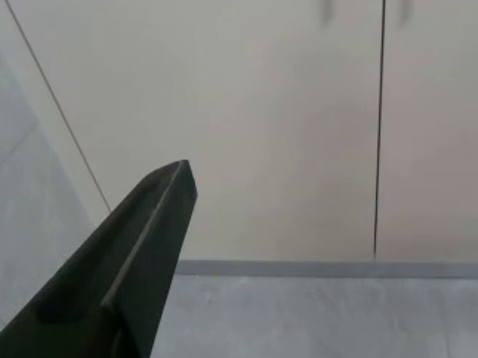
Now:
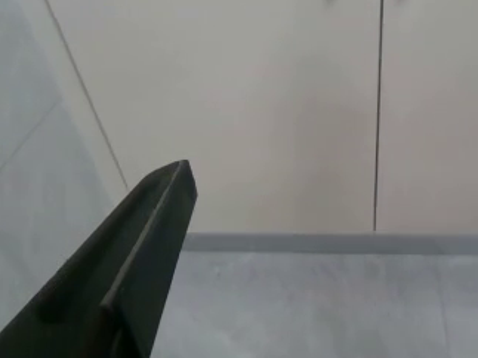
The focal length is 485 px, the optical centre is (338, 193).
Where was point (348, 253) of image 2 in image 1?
[346, 276]
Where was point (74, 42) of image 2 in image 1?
[49, 63]
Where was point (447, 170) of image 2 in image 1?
[452, 196]
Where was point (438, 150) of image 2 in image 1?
[443, 175]
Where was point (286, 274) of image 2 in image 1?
[281, 298]
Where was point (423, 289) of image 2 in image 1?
[426, 315]
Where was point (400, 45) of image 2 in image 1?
[402, 67]
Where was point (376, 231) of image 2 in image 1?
[376, 258]
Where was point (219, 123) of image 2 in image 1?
[208, 148]
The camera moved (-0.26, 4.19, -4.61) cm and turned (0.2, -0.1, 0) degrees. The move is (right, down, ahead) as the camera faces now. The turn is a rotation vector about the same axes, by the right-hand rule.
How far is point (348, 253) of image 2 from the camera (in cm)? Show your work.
Same point in image 1: (346, 276)
Lens distortion: small
Corrected for the turn = (346, 276) rotated by (-0.2, 0.1, 0) degrees = (347, 278)
Shift in y = 278 - 253 = 25 px
Pixels from centre = 278 - 193 = 85 px
Depth = (focal length × move down - pixels from centre × move ahead) / shift = (485 × 4.19 - 85 × (-4.61)) / 25 = (2032.15 - (-391.85)) / 25 = 2424 / 25 = 97.0 cm
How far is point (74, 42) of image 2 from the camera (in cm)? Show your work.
Same point in image 1: (49, 63)
Lens distortion: small
Corrected for the turn = (49, 63) rotated by (-0.2, 0.1, 0) degrees = (50, 65)
Shift in x = 50 - 74 = -24 px
Pixels from centre = 50 - 338 = -288 px
Depth = (focal length × move right - pixels from centre × move ahead) / shift = (485 × (-0.26) - (-288) × (-4.61)) / (-24) = (-126.1 - 1327.68) / (-24) = -1453.78 / (-24) = 60.6 cm
